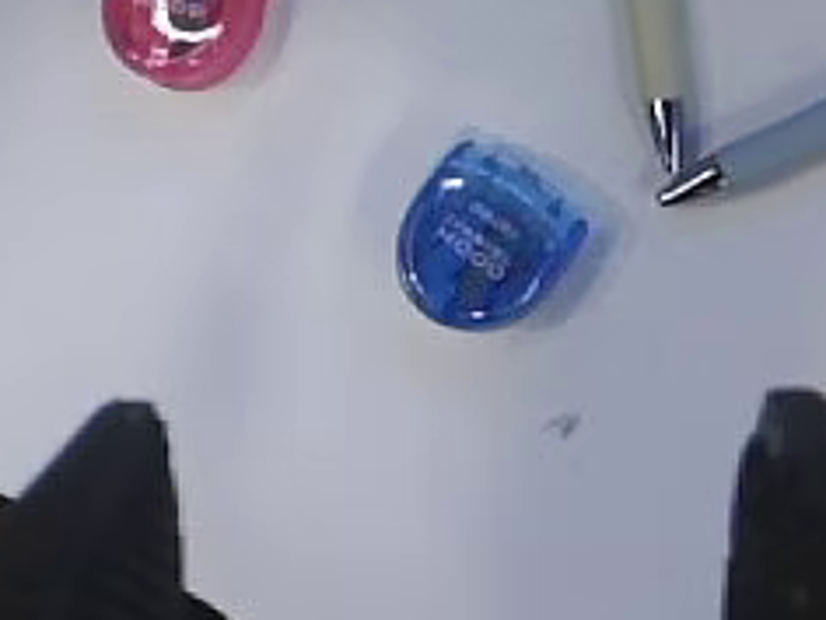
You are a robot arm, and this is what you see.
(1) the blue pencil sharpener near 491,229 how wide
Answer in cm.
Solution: 3.6 centimetres
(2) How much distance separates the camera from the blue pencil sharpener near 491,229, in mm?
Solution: 384 millimetres
